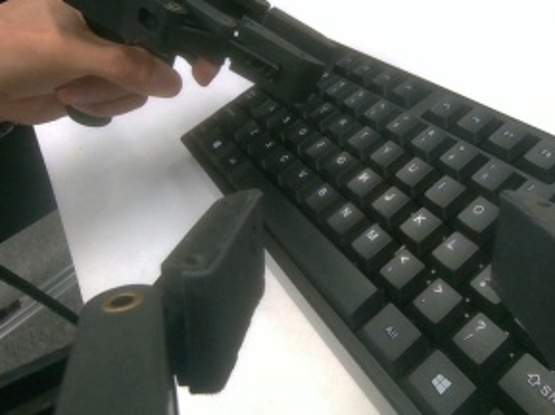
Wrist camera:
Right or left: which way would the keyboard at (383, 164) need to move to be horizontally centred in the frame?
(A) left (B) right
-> (A)
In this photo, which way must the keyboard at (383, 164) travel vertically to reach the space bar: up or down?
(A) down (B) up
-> (A)
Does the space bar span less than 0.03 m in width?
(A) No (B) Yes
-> (B)
